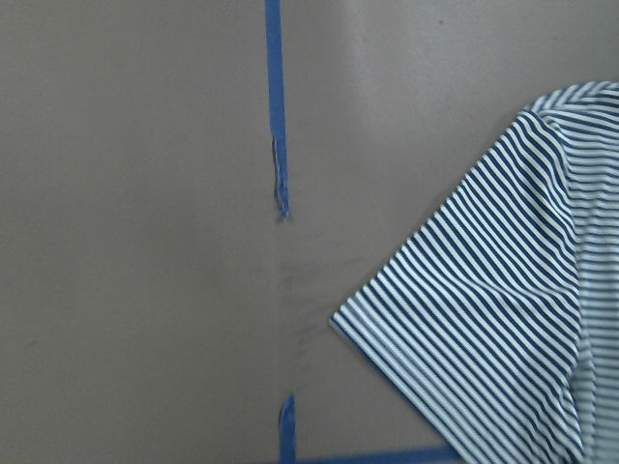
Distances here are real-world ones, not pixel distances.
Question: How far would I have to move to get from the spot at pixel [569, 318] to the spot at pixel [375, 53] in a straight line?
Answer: Estimated: 21.8 cm.

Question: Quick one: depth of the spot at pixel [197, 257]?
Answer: The spot at pixel [197, 257] sits about 27.4 cm away.

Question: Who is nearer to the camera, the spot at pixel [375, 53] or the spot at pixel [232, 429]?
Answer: The spot at pixel [232, 429] is closest.

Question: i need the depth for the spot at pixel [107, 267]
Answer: I'd say 26.6 cm.

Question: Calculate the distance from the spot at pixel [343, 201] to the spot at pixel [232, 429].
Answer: Around 15.5 cm, point to point.

